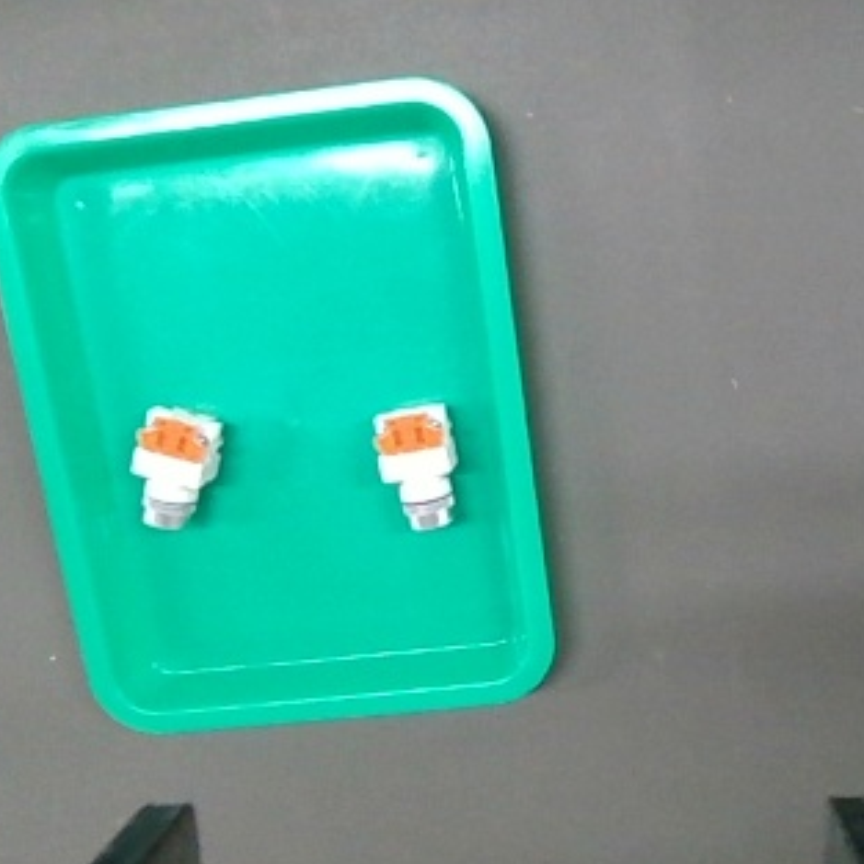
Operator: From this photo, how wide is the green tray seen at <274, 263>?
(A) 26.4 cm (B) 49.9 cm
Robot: (A)
